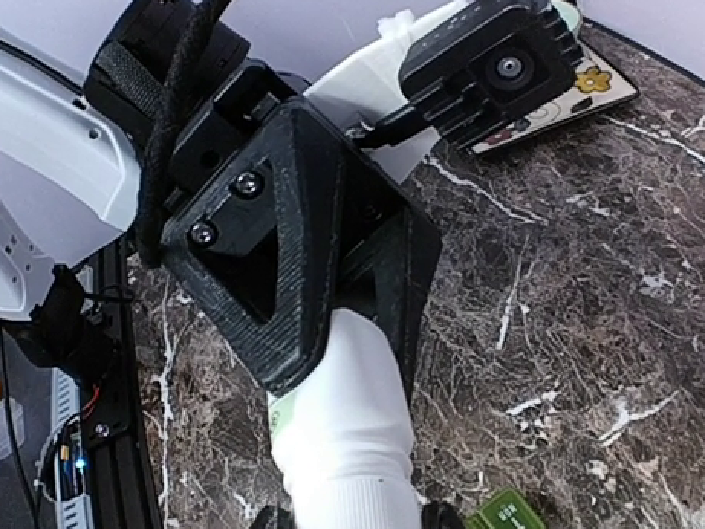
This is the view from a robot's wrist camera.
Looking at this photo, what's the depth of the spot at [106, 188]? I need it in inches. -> 10 inches
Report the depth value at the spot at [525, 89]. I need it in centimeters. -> 15 centimeters
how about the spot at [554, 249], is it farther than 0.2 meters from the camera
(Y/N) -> Y
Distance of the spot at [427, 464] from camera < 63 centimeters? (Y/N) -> Y
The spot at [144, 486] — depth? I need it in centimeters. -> 43 centimeters
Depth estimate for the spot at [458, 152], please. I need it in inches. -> 22 inches
